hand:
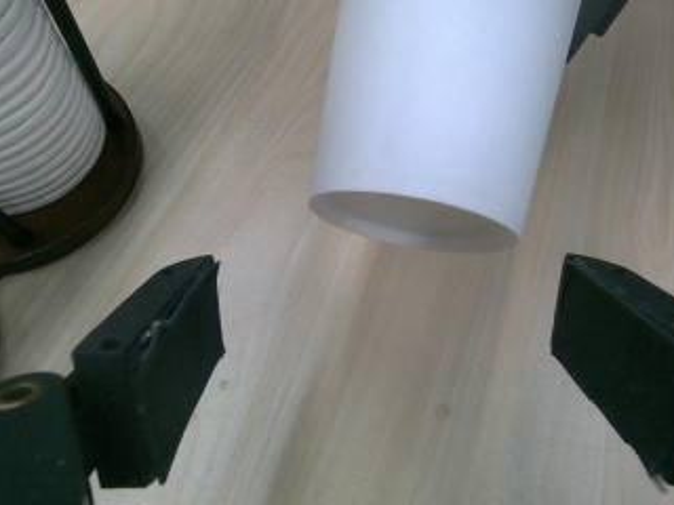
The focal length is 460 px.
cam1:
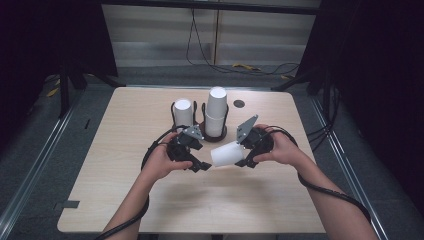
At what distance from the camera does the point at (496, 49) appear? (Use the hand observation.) Around 0.094 metres.
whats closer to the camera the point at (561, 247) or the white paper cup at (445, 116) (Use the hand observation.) The white paper cup at (445, 116) is in front.
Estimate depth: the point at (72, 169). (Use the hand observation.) Estimated at 0.187 metres.
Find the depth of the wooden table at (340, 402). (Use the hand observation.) 0.175 metres from the camera.
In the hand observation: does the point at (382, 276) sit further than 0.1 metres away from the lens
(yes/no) Yes.
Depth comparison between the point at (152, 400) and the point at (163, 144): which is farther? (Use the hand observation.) It would be the point at (163, 144).
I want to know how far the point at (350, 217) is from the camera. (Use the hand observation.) Depth: 0.119 metres.
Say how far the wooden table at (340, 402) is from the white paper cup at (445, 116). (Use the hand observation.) ~0.120 metres
